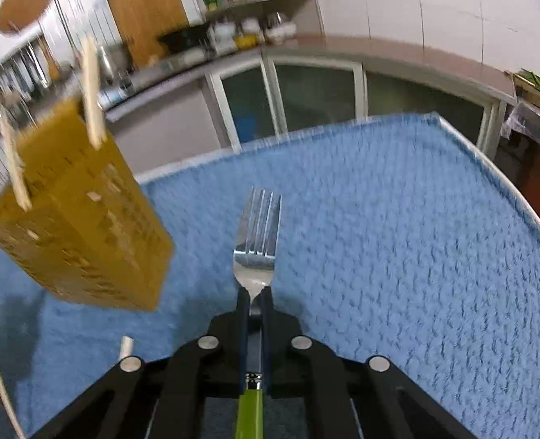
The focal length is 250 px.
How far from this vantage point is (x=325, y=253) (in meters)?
0.199

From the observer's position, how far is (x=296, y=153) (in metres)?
0.306

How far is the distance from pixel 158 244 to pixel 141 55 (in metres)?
1.464

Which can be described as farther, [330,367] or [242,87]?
[242,87]

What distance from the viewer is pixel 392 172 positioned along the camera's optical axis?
25.4 cm

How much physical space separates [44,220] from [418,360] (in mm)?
252

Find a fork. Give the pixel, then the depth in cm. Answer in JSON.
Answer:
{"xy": [257, 233], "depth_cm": 14.2}

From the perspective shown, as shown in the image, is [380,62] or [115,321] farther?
[380,62]

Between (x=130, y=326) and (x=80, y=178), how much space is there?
130 millimetres

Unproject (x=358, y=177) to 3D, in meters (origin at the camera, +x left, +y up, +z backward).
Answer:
(-0.096, 0.045, -0.258)

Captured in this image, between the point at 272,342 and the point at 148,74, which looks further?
the point at 148,74

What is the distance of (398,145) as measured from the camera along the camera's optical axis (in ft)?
0.948

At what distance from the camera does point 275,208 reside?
150 mm

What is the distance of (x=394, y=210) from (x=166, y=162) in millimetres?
1098

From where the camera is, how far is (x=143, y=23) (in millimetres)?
994

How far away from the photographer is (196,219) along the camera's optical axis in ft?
0.832

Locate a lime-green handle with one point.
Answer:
[249,438]

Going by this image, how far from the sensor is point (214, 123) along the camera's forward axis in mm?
1172

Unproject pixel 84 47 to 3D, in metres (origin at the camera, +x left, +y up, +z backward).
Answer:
(0.127, 0.124, -0.110)
